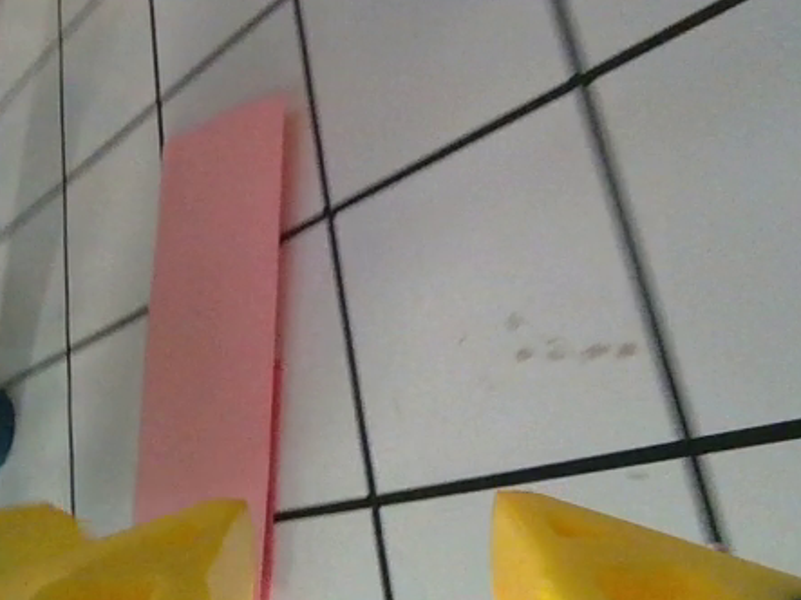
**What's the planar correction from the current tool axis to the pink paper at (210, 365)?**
Left 61 mm; down 94 mm.

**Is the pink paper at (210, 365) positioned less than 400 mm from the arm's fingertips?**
Yes.

